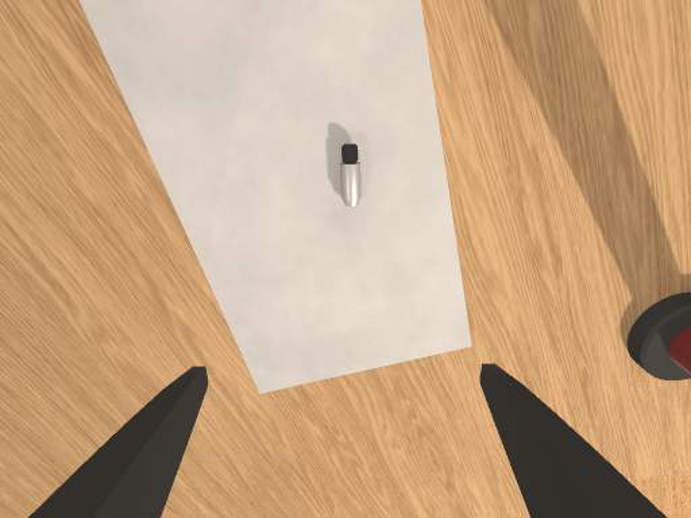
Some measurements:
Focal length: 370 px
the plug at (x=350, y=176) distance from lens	27.8 cm.
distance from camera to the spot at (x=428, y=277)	33.1 cm.
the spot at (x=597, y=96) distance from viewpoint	27.6 cm.
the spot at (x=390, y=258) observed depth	32.3 cm.
